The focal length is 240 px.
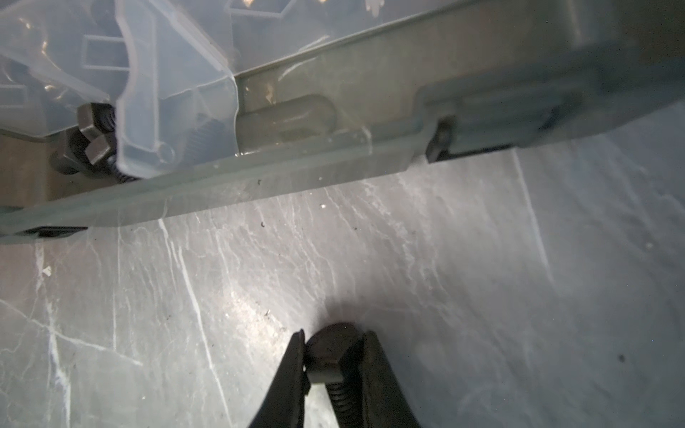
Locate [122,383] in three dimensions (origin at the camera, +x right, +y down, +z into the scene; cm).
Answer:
(-11.4, 8.9, 12.8)

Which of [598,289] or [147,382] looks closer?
[598,289]

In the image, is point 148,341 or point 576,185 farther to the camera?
point 148,341

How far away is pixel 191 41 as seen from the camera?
3.57 inches

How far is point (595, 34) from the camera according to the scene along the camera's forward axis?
0.270 feet

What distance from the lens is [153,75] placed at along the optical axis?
74 mm

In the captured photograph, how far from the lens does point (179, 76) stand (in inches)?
3.31

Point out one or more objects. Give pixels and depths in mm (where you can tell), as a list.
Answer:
- organizer box [296,166]
- black screw [329,359]: 82 mm

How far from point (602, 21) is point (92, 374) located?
27.4 centimetres

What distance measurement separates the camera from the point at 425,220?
0.321ft

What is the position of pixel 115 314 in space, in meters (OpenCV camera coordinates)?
(-0.122, 0.056, 0.133)

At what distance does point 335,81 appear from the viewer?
0.363ft

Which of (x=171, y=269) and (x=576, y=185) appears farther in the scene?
(x=171, y=269)

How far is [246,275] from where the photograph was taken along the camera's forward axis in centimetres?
11.6

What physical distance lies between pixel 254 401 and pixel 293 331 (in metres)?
0.036

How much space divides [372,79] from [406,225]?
0.062m

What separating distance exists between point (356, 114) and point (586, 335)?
11.4 cm

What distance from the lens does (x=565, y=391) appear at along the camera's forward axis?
0.082m
